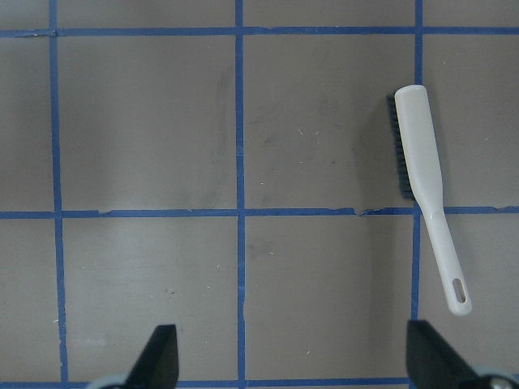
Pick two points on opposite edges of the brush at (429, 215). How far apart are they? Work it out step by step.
Physical span ≈ 26.7 cm
Endpoints: (402, 88), (449, 309)
Span in pixels = √((449 − 402)² + (309 − 88)²) = 226 px
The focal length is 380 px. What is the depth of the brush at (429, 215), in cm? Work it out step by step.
Depth = focal length × physical span ÷ span in pixels = 380 × 26.7 ÷ 226 = 44.9 cm
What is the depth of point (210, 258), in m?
0.51
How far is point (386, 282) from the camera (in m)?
0.51
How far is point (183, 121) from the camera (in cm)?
49.5
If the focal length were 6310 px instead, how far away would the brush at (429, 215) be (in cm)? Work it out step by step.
Depth = focal length × physical span ÷ span in pixels = 6310 × 26.7 ÷ 226 = 745.5 cm
